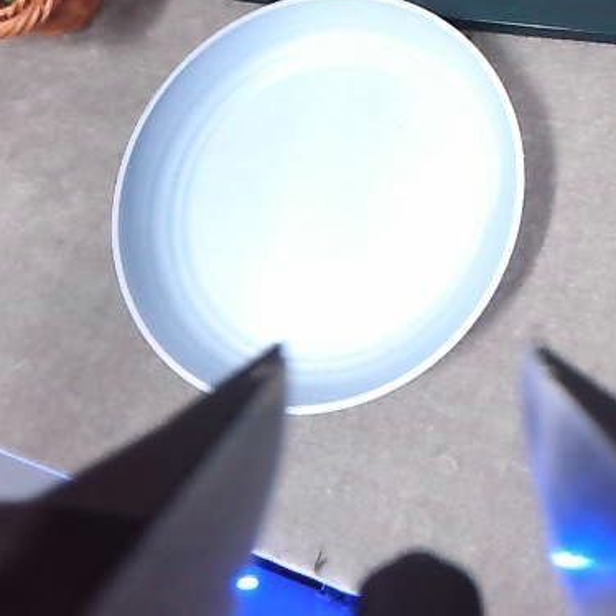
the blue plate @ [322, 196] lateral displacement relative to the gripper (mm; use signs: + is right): -42
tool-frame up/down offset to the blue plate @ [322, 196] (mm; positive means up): -49
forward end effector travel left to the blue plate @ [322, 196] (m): 0.236
